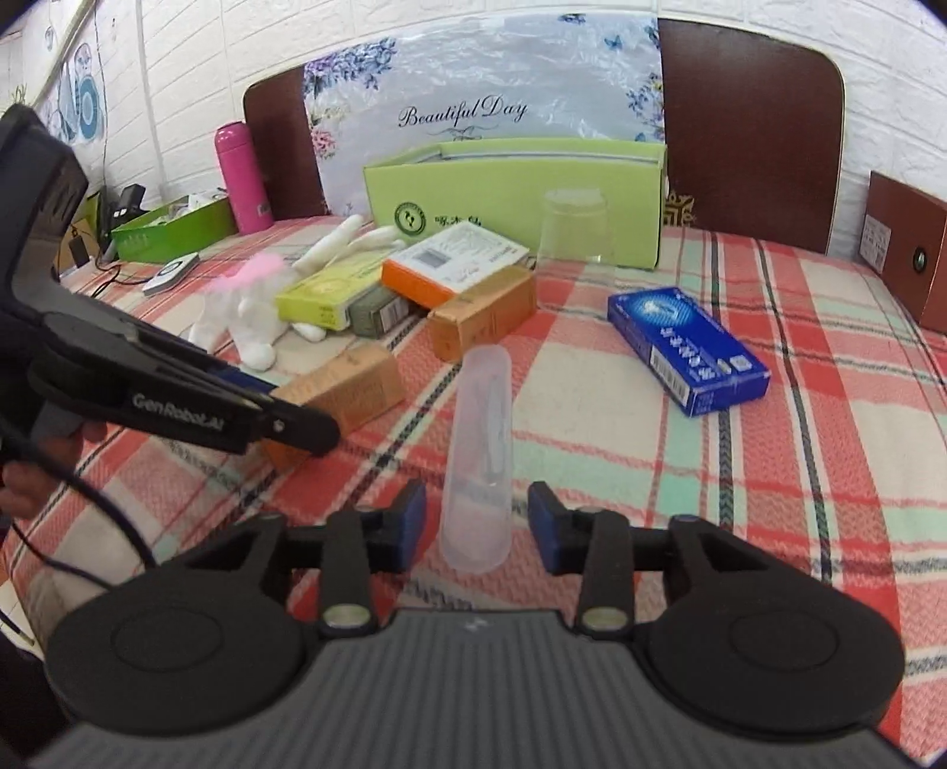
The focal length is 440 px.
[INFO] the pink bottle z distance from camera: 55.5 centimetres
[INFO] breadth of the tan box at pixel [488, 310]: 3.7 centimetres
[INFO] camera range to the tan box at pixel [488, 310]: 26.1 centimetres
